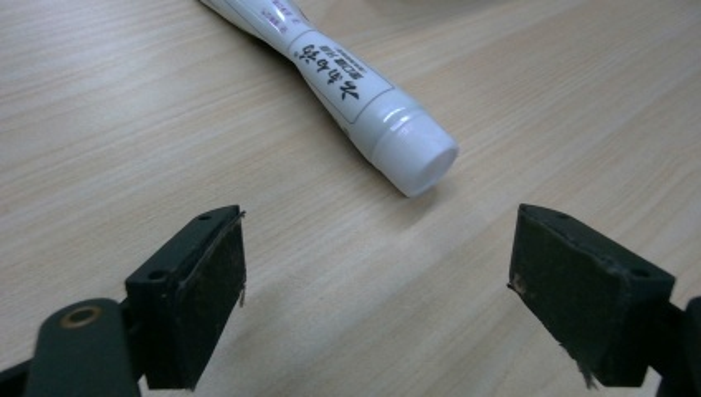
The straight-line distance between the surface at (138, 306) and the surface at (468, 222) is 12 cm.
Comparing the surface at (138, 306) with the surface at (468, 330), the object at greater depth is the surface at (468, 330).
The surface at (195, 245) lies at roughly 7 cm from the camera.
The surface at (468, 222) has a depth from the camera of 14 cm.
